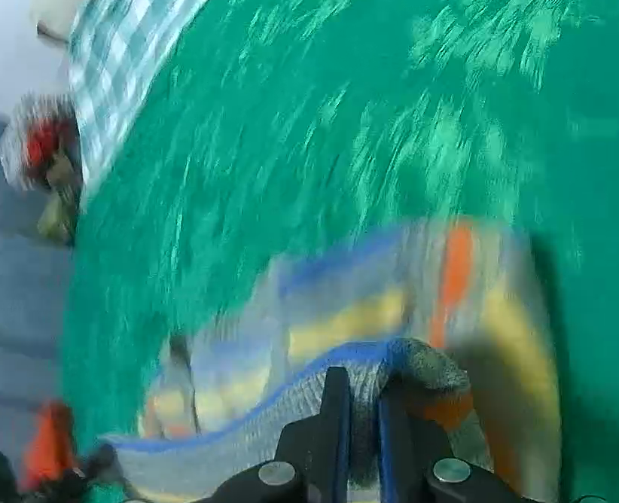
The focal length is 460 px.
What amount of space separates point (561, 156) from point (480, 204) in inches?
1.37

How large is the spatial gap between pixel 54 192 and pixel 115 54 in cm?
122.0

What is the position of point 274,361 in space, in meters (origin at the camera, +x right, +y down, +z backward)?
(-0.019, 0.058, -0.241)

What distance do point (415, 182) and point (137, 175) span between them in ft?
2.18

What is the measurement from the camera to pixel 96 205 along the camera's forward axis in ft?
3.81

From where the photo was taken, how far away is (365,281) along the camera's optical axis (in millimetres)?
192

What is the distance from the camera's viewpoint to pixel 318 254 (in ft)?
0.76

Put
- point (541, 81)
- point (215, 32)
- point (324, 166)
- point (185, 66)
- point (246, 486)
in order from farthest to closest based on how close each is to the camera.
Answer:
1. point (185, 66)
2. point (215, 32)
3. point (324, 166)
4. point (541, 81)
5. point (246, 486)

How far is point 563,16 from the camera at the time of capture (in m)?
0.13

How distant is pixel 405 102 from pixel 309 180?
0.08 meters

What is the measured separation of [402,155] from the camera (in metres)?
0.20

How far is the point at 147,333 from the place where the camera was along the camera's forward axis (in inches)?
19.62

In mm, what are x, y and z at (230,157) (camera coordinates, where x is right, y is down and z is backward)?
(-67, -78, -379)

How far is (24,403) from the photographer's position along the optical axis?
1709 mm

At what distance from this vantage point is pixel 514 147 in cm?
14.7

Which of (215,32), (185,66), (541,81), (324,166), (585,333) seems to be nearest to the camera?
(585,333)

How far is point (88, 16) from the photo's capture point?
4.208ft

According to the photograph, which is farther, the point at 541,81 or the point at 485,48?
the point at 485,48

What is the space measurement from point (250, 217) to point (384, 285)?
15.7 centimetres

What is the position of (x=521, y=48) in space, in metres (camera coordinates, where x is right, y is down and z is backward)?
(0.079, -0.078, -0.150)

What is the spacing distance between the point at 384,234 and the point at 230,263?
0.565ft

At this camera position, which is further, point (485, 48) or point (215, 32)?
point (215, 32)
